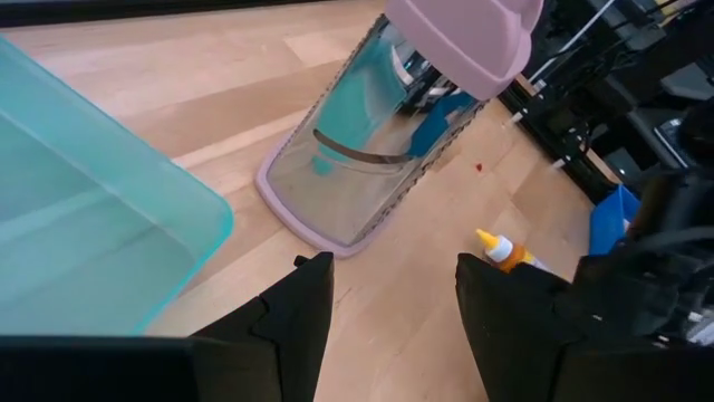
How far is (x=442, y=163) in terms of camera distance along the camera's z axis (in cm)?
45.9

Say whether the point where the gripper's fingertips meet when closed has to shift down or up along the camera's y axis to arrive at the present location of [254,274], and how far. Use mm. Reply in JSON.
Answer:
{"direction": "down", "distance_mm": 33}

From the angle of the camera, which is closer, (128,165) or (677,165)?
(128,165)

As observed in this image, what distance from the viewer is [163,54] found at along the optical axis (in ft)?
1.064

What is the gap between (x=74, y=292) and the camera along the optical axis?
0.689 feet

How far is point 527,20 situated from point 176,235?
24.9 centimetres

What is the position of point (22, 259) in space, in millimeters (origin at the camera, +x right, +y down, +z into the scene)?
(-194, 31, 206)

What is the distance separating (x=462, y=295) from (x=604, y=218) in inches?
22.76

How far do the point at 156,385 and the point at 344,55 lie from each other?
0.482 metres

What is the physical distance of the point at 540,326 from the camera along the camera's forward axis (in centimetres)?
6.4

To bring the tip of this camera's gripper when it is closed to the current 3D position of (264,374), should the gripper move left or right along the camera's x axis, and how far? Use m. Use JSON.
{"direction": "left", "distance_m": 0.024}

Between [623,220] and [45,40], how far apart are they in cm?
67.9

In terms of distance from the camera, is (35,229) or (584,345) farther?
(35,229)

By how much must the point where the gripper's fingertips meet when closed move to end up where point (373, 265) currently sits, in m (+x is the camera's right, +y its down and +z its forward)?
(0.002, 0.035, 0.218)

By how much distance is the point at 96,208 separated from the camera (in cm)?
23.7

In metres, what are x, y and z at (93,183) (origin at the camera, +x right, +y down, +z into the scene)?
(-0.182, -0.014, 0.243)

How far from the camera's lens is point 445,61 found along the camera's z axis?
7.19 inches

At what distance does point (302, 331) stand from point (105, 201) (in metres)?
0.236

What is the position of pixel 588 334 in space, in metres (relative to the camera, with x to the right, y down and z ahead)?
(0.039, 0.022, 0.061)

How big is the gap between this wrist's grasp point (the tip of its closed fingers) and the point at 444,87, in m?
0.129

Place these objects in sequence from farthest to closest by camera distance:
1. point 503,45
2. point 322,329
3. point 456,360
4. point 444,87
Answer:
point 456,360, point 444,87, point 503,45, point 322,329

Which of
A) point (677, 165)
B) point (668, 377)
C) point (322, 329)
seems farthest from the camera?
point (677, 165)

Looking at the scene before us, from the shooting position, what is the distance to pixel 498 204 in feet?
1.562

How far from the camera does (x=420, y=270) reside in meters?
0.353

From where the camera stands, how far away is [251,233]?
0.284 m

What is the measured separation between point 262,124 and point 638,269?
0.325 meters

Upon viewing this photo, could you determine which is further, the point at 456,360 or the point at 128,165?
the point at 456,360
